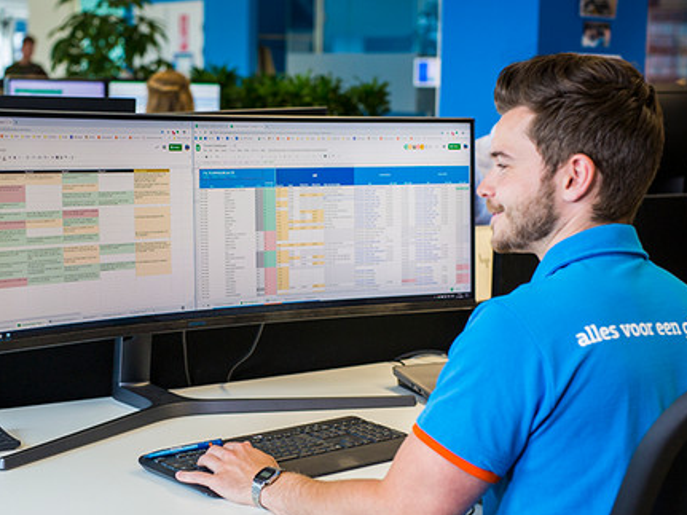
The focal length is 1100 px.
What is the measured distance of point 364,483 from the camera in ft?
4.33

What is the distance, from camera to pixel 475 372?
1.22 metres

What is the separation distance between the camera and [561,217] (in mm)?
1357

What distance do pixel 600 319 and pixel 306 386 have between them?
865mm

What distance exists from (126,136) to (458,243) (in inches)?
25.5

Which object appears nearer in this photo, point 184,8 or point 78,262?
point 78,262

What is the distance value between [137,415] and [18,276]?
306 millimetres

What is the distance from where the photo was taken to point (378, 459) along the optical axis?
5.25 ft

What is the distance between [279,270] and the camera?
1.87 meters

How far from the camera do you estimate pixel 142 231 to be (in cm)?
173

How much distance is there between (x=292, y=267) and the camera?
1881mm

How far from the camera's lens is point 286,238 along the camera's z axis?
1.87 m

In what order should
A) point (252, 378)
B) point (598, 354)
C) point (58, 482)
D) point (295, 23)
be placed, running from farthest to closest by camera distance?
point (295, 23), point (252, 378), point (58, 482), point (598, 354)

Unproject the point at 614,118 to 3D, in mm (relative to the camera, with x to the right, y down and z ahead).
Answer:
(321, -165, 1328)

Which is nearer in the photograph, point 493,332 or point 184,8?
point 493,332

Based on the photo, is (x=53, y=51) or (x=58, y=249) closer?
(x=58, y=249)

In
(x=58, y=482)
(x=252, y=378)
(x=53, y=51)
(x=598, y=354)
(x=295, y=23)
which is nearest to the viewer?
(x=598, y=354)

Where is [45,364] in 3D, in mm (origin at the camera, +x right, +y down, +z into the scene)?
(-503, 180, 1837)

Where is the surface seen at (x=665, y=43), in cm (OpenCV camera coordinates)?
(249, -165, 869)

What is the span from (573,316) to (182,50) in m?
9.81

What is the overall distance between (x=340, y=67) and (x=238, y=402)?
7988 mm

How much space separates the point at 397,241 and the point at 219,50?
8479 millimetres

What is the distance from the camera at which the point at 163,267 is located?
69.2 inches
